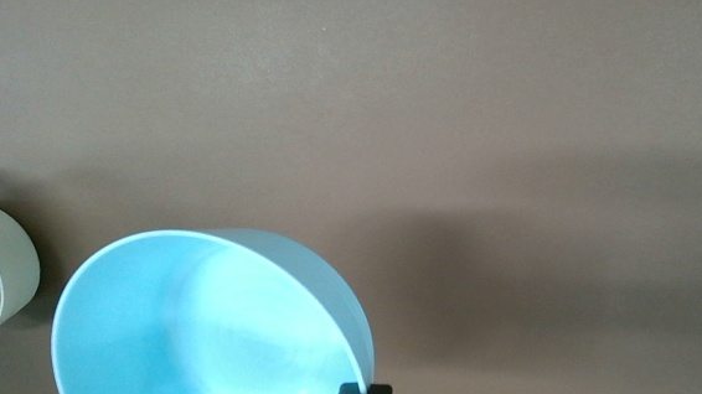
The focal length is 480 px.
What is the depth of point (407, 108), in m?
0.318
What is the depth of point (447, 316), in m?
0.351
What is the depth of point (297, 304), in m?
0.196
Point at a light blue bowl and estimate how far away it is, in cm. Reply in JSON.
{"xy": [202, 342], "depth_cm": 20.3}
